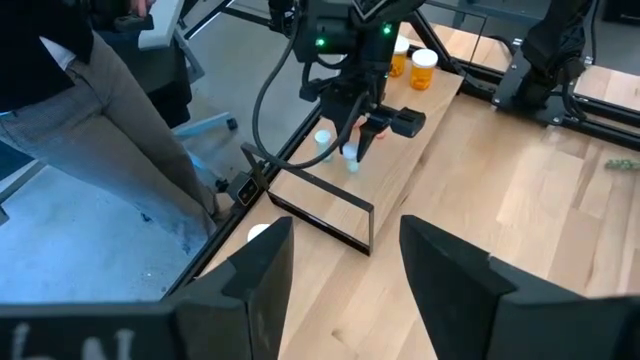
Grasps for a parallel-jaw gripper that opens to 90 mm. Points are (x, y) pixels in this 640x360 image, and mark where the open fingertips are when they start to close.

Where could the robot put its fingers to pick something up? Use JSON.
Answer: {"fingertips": [[405, 67], [440, 71]]}

